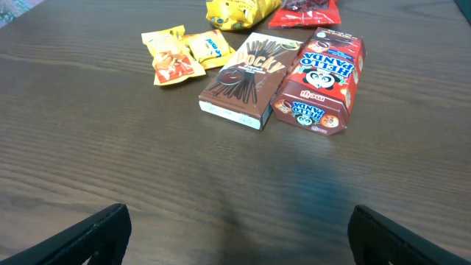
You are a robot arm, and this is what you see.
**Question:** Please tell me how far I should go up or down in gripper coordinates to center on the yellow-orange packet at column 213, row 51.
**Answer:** 2.8 cm up.

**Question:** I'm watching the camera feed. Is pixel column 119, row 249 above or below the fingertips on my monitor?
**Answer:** Below.

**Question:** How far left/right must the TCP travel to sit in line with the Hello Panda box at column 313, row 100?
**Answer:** 7.5 cm to the right.

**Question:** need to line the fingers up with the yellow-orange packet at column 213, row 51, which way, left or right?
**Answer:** Left.

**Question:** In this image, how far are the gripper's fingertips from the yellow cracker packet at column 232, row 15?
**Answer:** About 33.4 cm.

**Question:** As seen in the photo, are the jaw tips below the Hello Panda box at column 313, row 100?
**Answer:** Yes.

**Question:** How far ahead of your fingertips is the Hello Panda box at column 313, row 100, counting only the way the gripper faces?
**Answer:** About 15.5 cm.

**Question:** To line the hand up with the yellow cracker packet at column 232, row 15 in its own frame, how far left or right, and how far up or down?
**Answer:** 0.6 cm to the left, 7.3 cm up.

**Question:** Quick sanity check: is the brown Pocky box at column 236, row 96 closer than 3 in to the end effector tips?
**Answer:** No.

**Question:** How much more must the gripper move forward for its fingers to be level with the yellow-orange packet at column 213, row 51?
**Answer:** About 26.6 cm.

